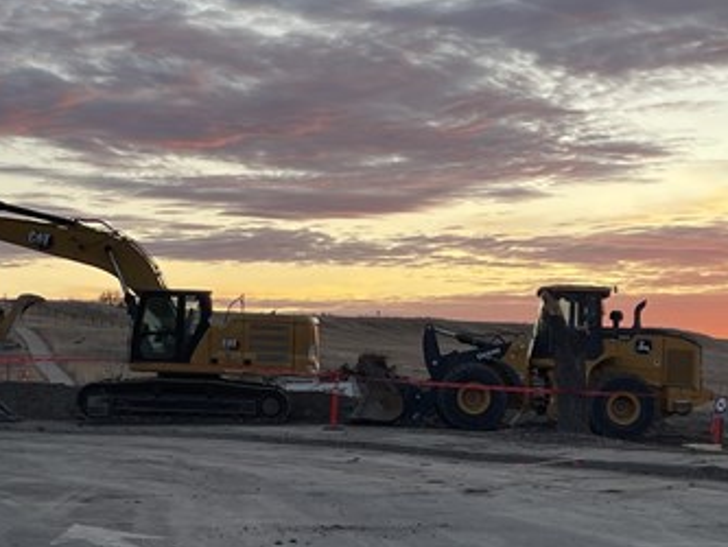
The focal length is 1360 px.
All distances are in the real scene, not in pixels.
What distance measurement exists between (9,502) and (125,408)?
50.4 ft

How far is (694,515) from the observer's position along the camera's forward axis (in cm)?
1546

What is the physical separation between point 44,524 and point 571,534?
528cm

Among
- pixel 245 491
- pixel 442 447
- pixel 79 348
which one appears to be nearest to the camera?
pixel 245 491

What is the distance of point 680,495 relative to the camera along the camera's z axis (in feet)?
57.2

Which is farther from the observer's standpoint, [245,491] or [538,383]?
[538,383]

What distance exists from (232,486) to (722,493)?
20.9 feet

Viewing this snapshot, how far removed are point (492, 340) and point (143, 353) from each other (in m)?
7.81

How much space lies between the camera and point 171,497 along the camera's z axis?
15827mm

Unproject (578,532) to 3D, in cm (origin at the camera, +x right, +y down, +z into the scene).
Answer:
(216, 262, 1374)

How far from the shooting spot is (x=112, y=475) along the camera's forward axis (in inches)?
716

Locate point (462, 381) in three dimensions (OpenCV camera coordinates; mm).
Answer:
(2081, 2302, 28855)

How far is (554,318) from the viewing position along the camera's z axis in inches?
1144

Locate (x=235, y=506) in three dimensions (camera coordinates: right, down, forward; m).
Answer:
(-1.45, 2.63, 15.16)

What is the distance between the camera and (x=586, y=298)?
95.2 feet

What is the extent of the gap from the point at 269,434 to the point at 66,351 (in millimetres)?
43205

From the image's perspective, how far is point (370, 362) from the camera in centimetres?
3149

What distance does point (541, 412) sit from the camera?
29699 mm

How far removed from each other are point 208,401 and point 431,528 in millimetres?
17014

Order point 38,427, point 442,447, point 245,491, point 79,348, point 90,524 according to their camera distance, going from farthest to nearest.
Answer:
point 79,348 → point 38,427 → point 442,447 → point 245,491 → point 90,524

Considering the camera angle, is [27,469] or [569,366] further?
[569,366]

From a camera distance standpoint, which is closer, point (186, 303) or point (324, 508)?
point (324, 508)

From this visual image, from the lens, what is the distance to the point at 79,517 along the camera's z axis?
1394cm
